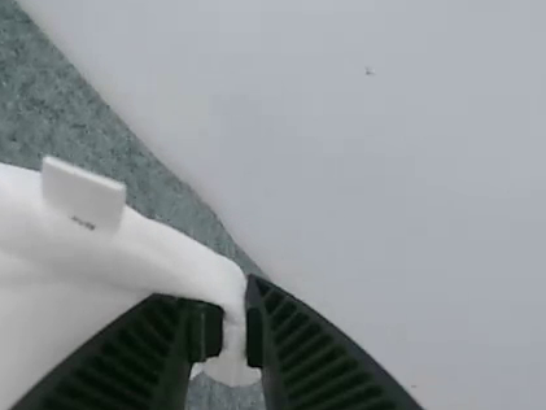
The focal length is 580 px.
[request] The spot at pixel column 367, row 99 — depth, in inches? Return JSON.
[reply] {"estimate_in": 11.3}
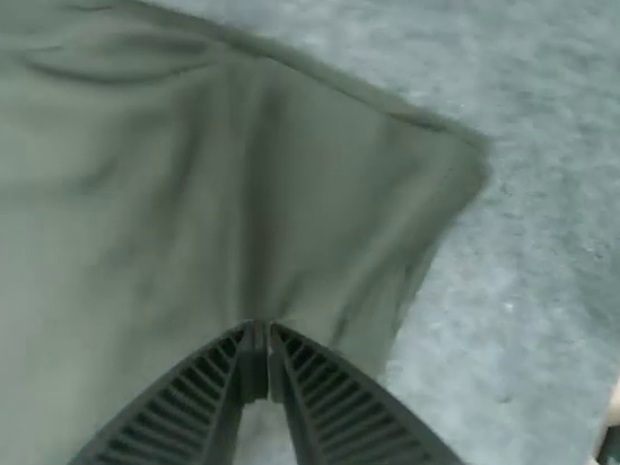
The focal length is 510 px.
[request] The spot at pixel column 215, row 183 — depth, in inches? Return JSON.
[reply] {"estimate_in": 7.8}
